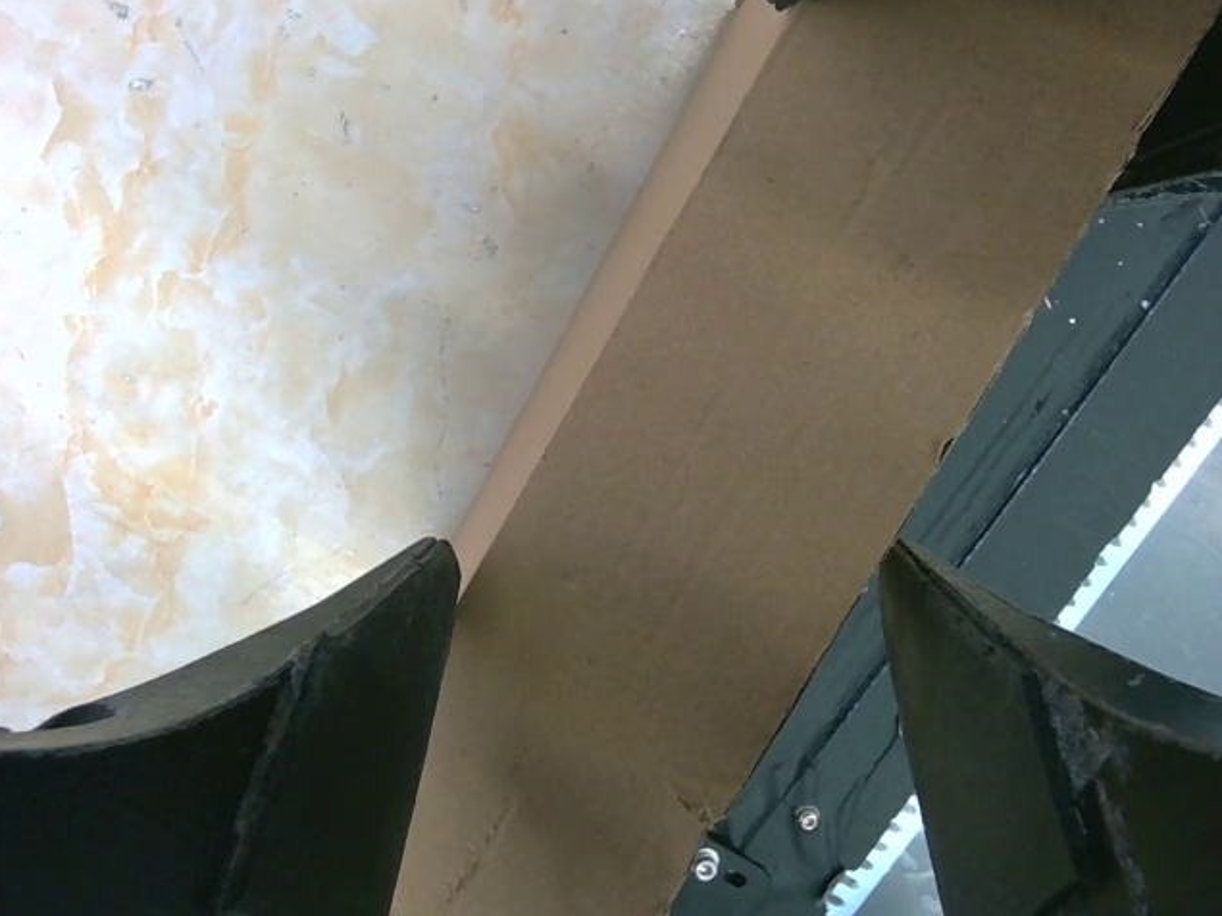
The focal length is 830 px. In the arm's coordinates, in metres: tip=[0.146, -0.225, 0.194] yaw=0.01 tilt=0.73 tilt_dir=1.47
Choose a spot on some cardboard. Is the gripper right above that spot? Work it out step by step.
Cardboard: pixel (899, 147)
Going straight down, the gripper lands at: (665, 562)
Error right in the picture: about 0.036 m
Error up in the picture: about 0.070 m
Picture right, in the arm's axes = (cos(yaw), sin(yaw)) = (cos(0.01), sin(0.01)) = (1.000, 0.010)
Picture up, in the arm's axes = (-sin(yaw), cos(yaw)) = (-0.010, 1.000)
Move = error right * picture right + error up * picture up = 0.036 * (1.000, 0.010) + 0.070 * (-0.010, 1.000) = (0.035, 0.070) m
New position = tip + move = (0.146, -0.225) + (0.035, 0.070) = (0.181, -0.155) m
Distance to move = sqrt(0.035^2 + 0.070^2) = 0.078 m
Lined up (within 0.02 m)? 0.078 >= 0.02, so no
